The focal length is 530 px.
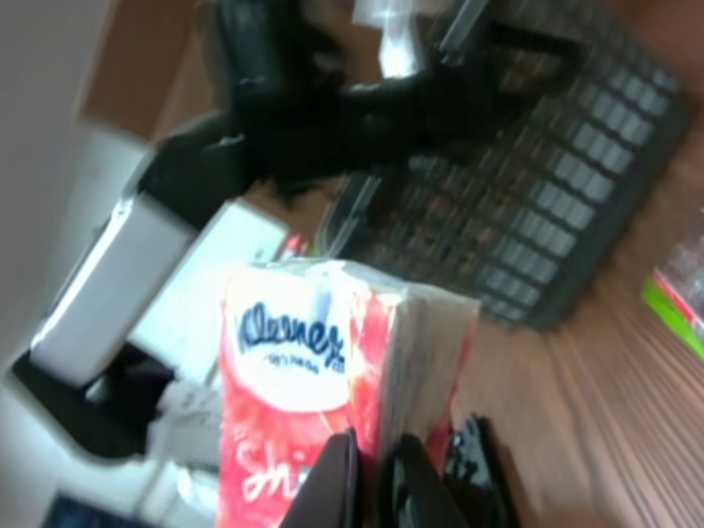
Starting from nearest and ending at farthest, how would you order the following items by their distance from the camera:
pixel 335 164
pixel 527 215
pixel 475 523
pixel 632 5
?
pixel 335 164, pixel 475 523, pixel 527 215, pixel 632 5

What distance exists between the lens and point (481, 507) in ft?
1.717

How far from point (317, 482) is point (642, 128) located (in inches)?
24.13

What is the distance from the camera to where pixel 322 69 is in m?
0.339

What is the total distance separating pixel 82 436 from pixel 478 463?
39.4 cm

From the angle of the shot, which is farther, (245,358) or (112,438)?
(112,438)

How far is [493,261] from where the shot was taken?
1.924 feet

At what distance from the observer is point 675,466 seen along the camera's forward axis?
38.6 cm

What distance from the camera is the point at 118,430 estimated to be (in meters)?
0.436

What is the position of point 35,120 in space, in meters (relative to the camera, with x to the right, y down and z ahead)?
(-1.444, -0.657, 2.485)

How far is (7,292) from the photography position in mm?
2674

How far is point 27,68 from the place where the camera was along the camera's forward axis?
2448mm

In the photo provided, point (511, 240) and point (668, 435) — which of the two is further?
point (511, 240)

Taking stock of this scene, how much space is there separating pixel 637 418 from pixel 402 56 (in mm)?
353

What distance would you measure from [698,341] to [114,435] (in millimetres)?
470

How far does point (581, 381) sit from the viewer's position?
1.735ft

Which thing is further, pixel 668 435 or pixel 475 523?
pixel 475 523

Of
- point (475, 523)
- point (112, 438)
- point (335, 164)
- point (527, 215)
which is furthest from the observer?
point (527, 215)

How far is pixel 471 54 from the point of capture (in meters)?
0.309

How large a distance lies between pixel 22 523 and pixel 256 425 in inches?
145.47

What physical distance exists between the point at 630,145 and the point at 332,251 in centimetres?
34.6

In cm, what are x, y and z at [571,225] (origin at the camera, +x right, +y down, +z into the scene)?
(24.6, -4.3, 58.3)

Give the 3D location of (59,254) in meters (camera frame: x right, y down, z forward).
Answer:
(-1.407, -0.044, 2.626)
